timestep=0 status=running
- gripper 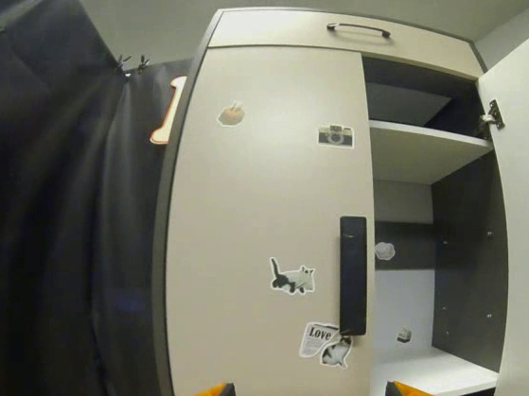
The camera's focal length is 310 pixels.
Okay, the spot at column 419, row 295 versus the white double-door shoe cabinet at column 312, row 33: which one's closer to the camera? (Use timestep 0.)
white double-door shoe cabinet at column 312, row 33
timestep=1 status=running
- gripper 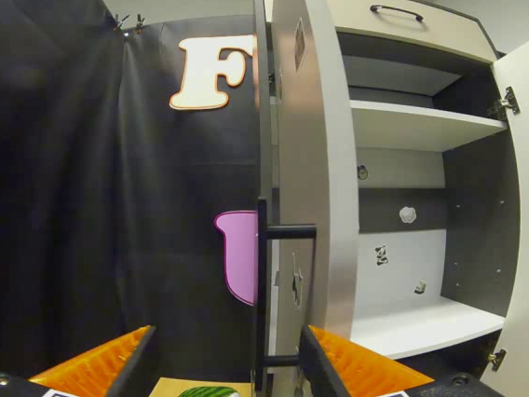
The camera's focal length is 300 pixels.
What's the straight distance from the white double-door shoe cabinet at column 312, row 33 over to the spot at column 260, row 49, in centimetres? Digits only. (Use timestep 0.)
10.2
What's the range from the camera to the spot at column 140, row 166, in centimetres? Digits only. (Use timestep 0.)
84.7
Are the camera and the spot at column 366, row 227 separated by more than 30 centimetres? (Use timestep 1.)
yes
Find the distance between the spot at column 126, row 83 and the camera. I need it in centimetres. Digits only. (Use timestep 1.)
79.5
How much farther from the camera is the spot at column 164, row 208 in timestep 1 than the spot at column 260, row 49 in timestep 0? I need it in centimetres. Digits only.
33.6
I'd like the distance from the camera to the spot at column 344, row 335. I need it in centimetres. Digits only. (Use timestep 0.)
27.3
